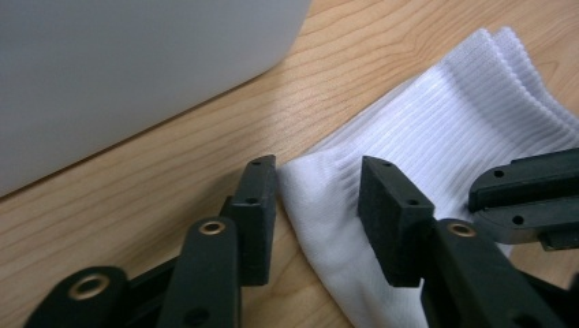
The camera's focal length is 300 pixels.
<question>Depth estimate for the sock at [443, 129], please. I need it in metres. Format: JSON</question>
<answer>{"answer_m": 0.199}</answer>
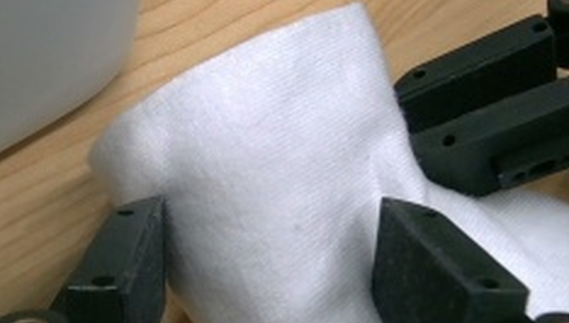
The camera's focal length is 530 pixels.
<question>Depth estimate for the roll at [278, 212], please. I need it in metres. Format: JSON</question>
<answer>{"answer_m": 0.140}</answer>
